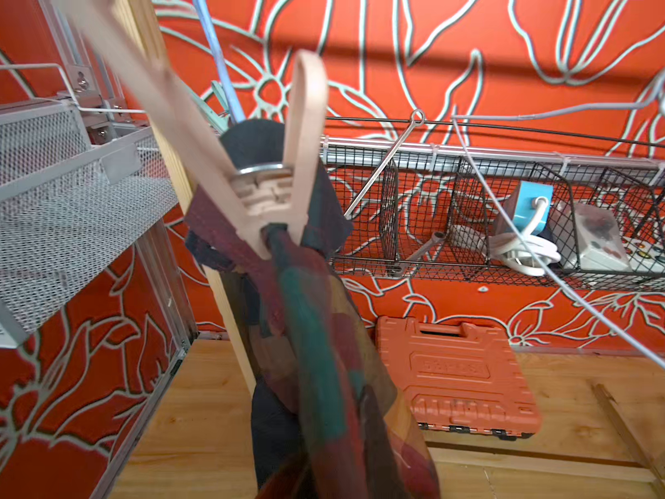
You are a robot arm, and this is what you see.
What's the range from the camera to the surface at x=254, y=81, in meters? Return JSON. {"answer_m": 0.383}
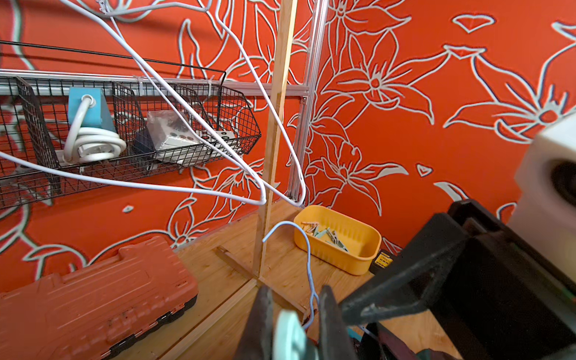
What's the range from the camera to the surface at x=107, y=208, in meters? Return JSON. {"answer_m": 0.533}
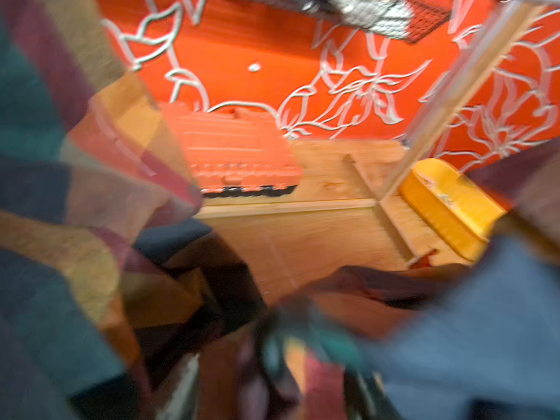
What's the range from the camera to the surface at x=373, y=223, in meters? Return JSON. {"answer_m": 0.560}
